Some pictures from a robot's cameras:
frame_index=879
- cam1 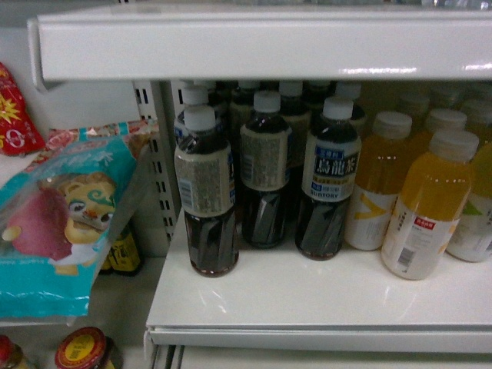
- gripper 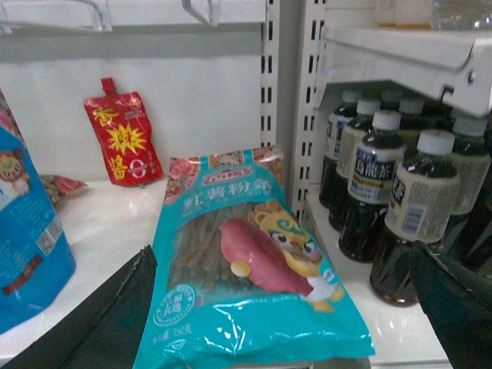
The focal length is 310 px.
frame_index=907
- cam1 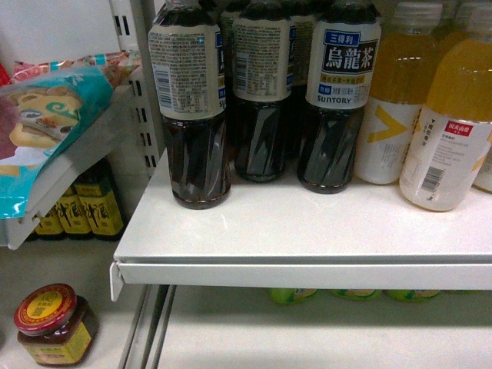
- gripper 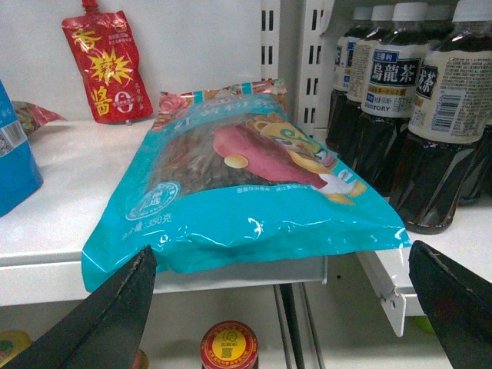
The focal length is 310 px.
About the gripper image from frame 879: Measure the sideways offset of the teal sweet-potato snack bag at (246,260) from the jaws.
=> 1.4 cm to the left
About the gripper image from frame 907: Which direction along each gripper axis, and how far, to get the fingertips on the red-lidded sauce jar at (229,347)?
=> 3.6 cm to the left, 28.8 cm down and 15.4 cm forward
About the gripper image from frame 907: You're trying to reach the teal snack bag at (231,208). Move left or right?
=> left
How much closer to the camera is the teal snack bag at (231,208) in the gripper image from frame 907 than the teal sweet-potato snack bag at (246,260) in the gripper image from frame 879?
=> 10.5 cm
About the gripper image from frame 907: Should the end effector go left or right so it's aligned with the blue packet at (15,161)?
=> left
